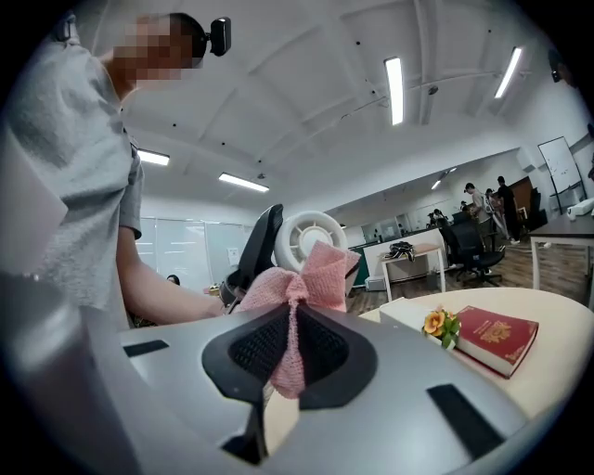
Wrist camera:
(1) How far away does the cloth located at column 303, row 284 sit from the point where this was shot in m?
Solution: The cloth located at column 303, row 284 sits about 0.1 m away.
(2) What distance separates the fan located at column 311, row 234 from the spot at pixel column 245, row 179 in m?
Solution: Around 3.0 m, point to point.
(3) What's the depth of the spot at pixel column 196, row 281 in this frame in m?
Solution: It's roughly 2.7 m from the lens.
(4) Identify whichever of the spot at pixel column 240, row 268 and the fan located at column 311, row 234 lies farther from the camera.
Solution: The spot at pixel column 240, row 268 is the more distant one.
(5) does the spot at pixel column 407, row 237 sit further than 1 m away from the lens
Reply YES or NO.
Solution: YES
